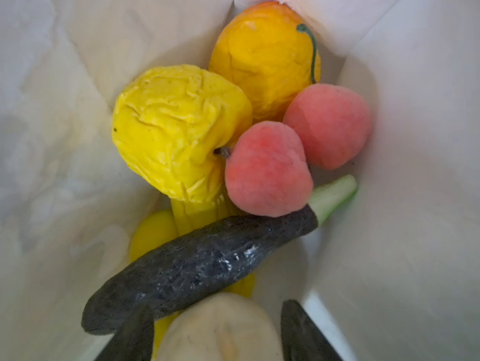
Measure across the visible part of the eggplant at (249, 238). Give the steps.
Real size ≈ 16.5 cm
Edges: (81, 323), (356, 185)
Size in pixels = √((356 − 81)² + (323 − 185)²) = 308 px
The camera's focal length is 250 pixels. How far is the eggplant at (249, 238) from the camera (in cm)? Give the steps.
Depth = focal length × real size ÷ size in pixels = 250 × 16.5 ÷ 308 = 13.4 cm
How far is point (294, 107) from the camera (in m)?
0.130
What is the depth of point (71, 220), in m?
0.125
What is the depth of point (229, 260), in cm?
13.3
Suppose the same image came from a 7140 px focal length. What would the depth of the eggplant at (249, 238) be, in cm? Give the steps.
Depth = focal length × real size ÷ size in pixels = 7140 × 16.5 ÷ 308 = 382.5 cm
